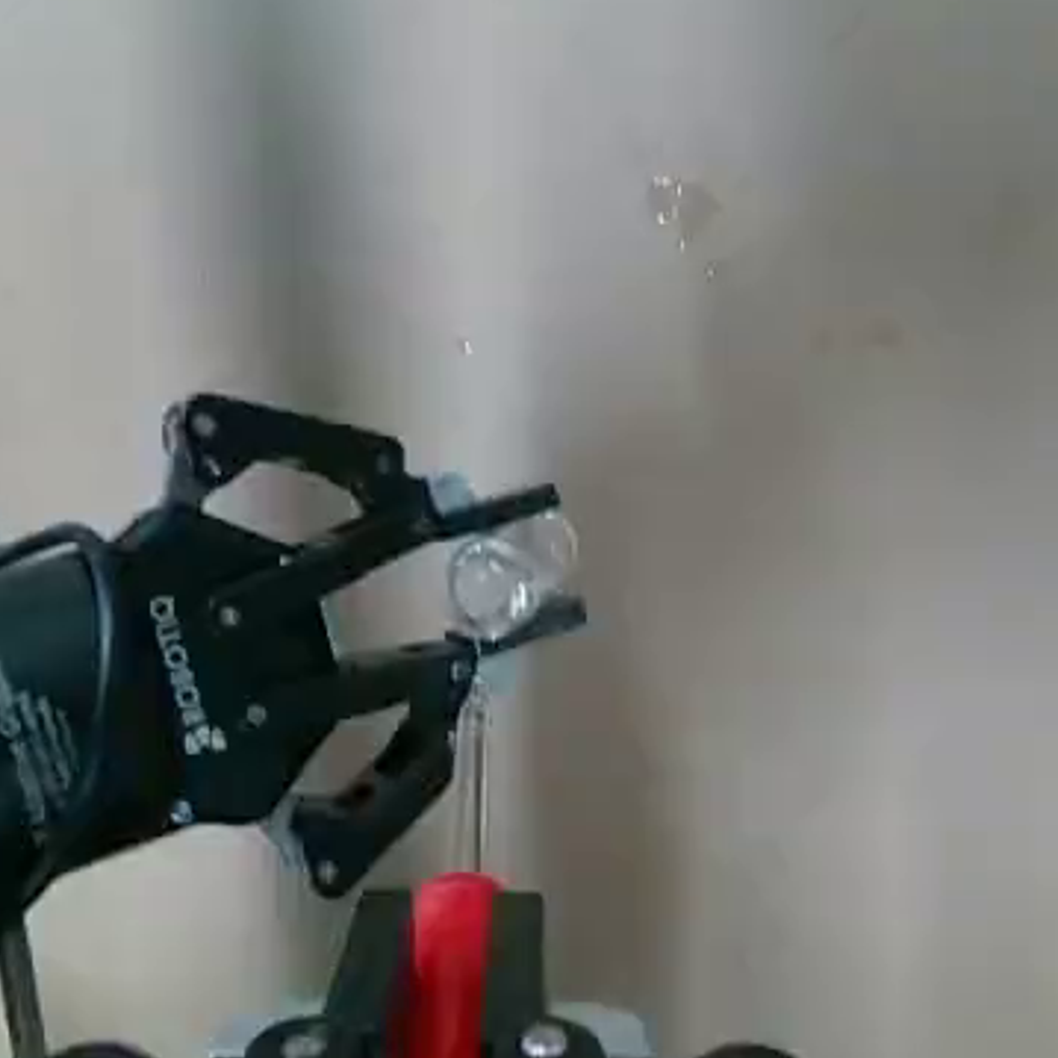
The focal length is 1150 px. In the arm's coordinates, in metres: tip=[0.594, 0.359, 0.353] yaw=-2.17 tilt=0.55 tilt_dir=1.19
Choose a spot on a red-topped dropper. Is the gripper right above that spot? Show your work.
Red-topped dropper: at (443, 1030)
Spot straight below the gripper: (961, 506)
Error right in the image ≈ 0.012 m (as if seen from straight overhead; perspective puts the point's pixel left of the landing spot)
Error up in the image ≈ 0.003 m
Image right, in the arm's axes = (cos(yaw), sin(yaw)) = (cos(-2.17), sin(-2.17)) = (-0.564, -0.826)
Image up, in the arm's axes = (-sin(yaw), cos(yaw)) = (0.826, -0.564)
Move = error right × image right + error up × image up = 0.012 × (-0.564, -0.826) + 0.003 × (0.826, -0.564) = (-0.004, -0.012) m
Target = tip + move = (0.594, 0.359) + (-0.004, -0.012) = (0.590, 0.347) m
Distance to move = √((-0.004)² + (-0.012)²) = 0.013 m
Lined up (within 0.02 m)? 0.013 < 0.02, so yes
